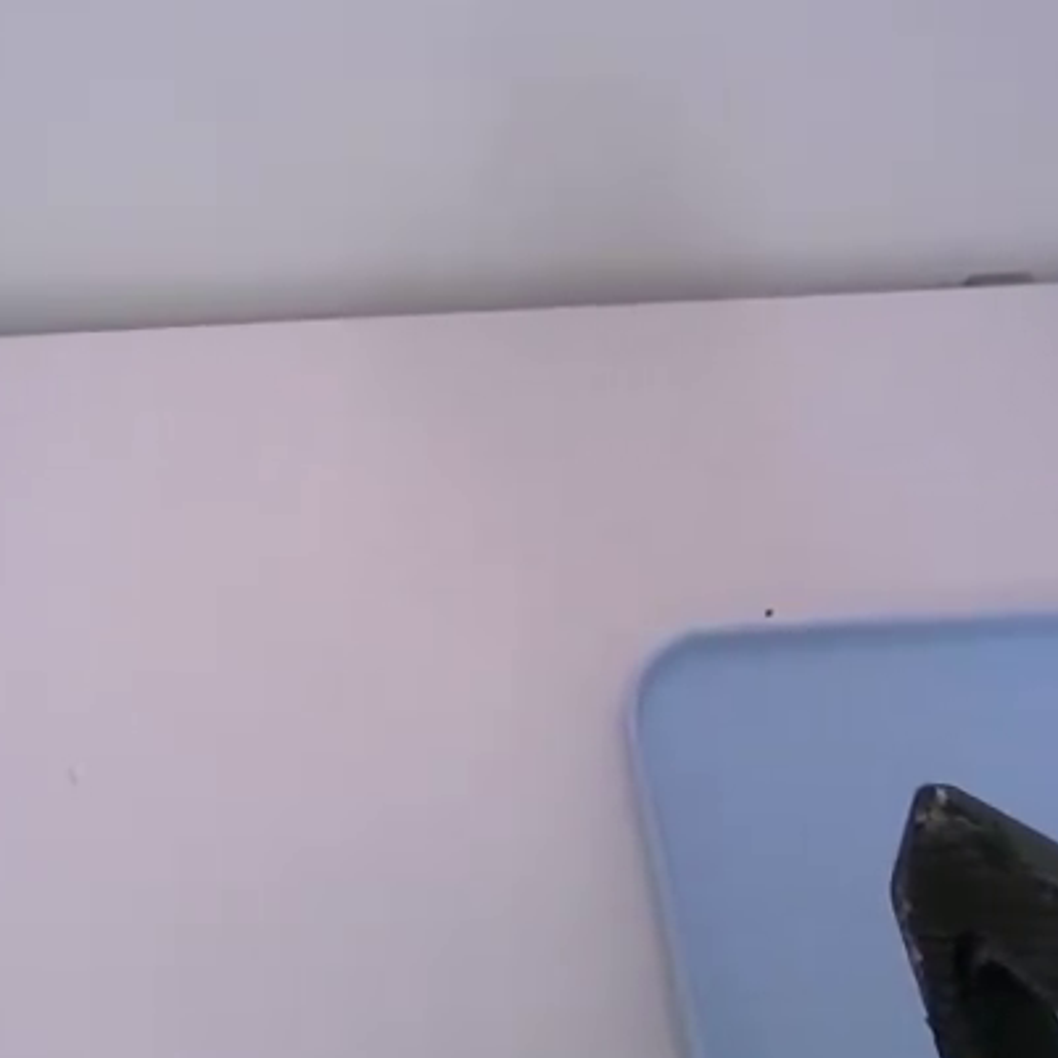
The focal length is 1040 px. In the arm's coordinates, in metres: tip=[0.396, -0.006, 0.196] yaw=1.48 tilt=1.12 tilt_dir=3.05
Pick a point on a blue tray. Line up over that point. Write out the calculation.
Blue tray: at (787, 742)
Spot straight below the gripper: below the picture
Offset right in the picture: about 0.129 m
Offset up in the picture: about 0.110 m
Picture right, in the arm's axes = (cos(yaw), sin(yaw)) = (cos(1.48), sin(1.48)) = (0.091, 0.996)
Picture up, in the arm's axes = (-sin(yaw), cos(yaw)) = (-0.996, 0.091)
Move = offset right * picture right + offset up * picture up = 0.129 * (0.091, 0.996) + 0.110 * (-0.996, 0.091) = (-0.098, 0.138) m
Goal = tip + move = (0.396, -0.006) + (-0.098, 0.138) = (0.298, 0.132) m
Distance to move = sqrt((-0.098)^2 + 0.138^2) = 0.169 m
Already lined up (within 0.02 m)? 0.169 >= 0.02, so no
